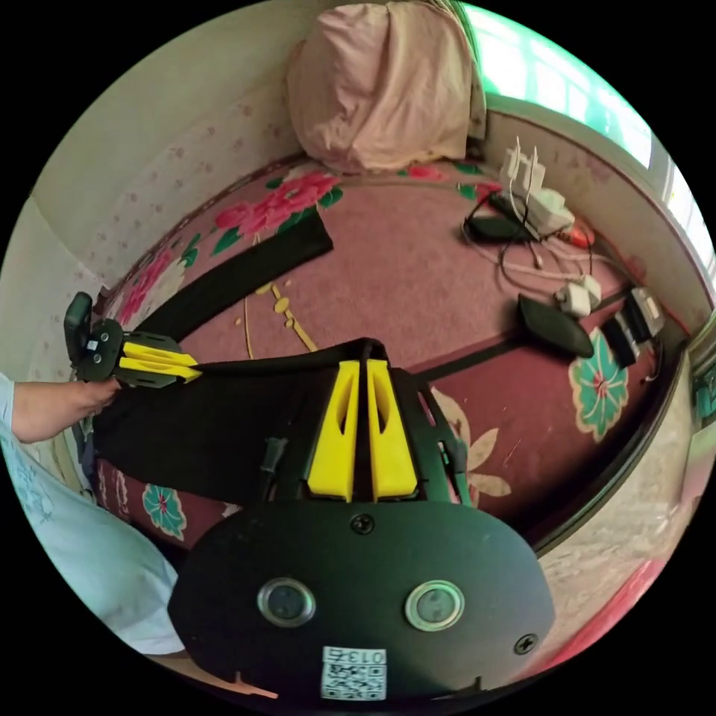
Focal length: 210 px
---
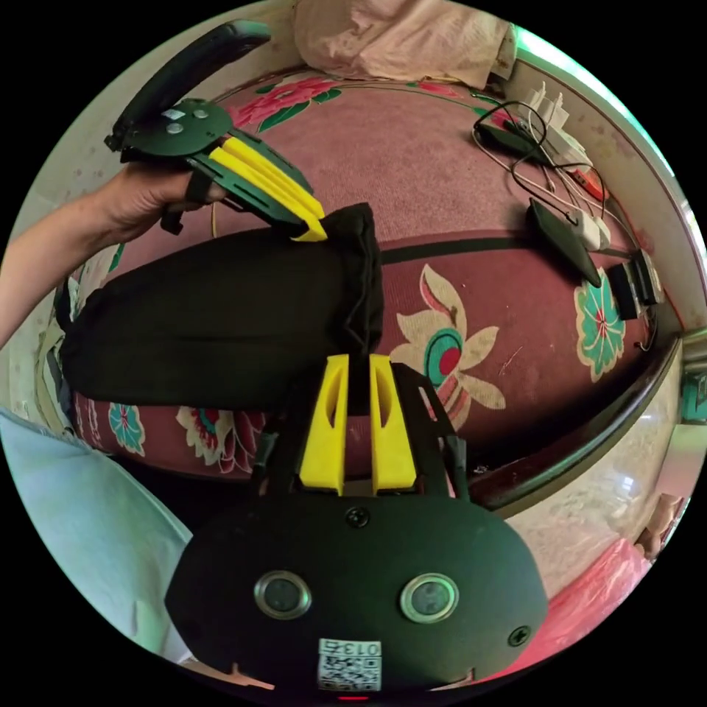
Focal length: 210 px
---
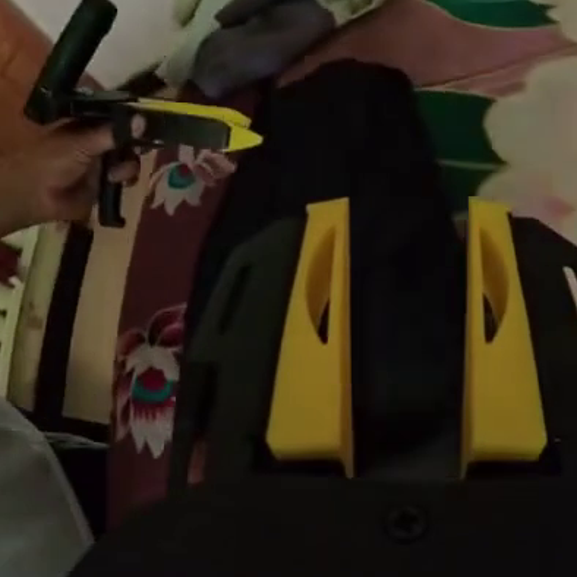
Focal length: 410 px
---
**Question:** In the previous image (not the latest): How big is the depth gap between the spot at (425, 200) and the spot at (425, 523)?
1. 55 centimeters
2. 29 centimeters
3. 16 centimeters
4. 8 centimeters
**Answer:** 3. 16 centimeters

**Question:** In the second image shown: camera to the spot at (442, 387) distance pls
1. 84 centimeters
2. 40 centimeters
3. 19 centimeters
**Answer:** 3. 19 centimeters

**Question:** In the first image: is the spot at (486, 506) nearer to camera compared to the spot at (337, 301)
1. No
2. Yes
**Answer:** 2. Yes

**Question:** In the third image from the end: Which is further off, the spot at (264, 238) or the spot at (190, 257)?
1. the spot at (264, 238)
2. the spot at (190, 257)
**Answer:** 2. the spot at (190, 257)

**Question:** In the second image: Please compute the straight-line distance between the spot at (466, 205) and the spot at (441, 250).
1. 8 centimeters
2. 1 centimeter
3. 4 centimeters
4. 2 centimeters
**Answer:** 1. 8 centimeters

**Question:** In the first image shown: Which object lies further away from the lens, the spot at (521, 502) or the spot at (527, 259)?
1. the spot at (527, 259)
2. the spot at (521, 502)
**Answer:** 1. the spot at (527, 259)

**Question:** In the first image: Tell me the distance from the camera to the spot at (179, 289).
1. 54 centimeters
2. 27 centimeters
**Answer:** 1. 54 centimeters

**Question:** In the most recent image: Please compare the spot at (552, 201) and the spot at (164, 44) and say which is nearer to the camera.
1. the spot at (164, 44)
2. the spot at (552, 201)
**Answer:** 2. the spot at (552, 201)

